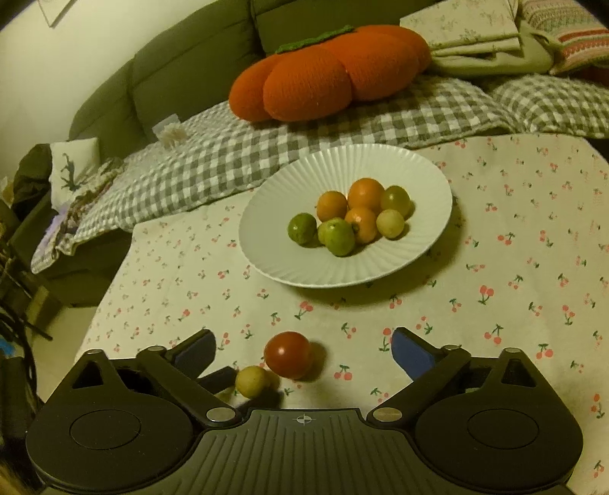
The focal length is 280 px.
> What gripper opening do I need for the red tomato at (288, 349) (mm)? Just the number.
36
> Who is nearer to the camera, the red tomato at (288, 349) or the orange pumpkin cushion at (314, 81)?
red tomato
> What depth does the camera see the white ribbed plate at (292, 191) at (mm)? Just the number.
332
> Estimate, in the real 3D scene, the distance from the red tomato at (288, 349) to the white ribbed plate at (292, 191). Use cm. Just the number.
19.9
